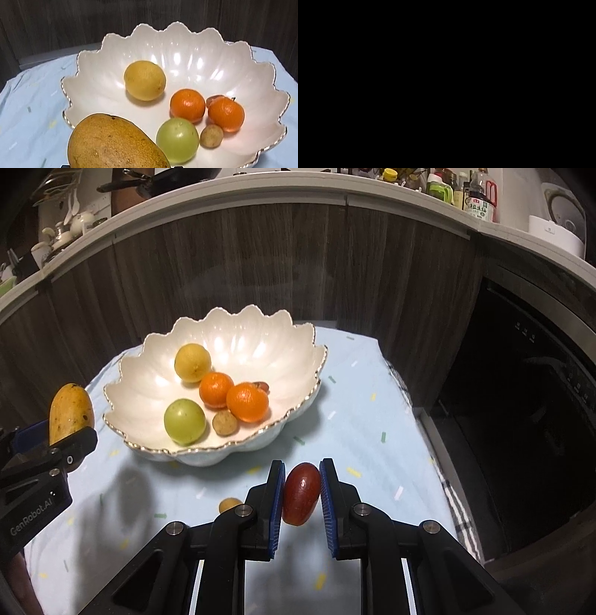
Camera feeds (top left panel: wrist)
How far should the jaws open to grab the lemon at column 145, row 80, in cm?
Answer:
5.5
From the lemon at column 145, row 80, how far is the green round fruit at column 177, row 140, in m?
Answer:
0.094
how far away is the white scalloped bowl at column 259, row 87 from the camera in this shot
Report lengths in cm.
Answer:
25.6
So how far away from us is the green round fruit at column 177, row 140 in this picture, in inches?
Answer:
8.4
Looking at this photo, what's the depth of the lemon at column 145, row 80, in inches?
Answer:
10.7
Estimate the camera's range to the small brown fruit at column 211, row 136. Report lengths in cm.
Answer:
23.0
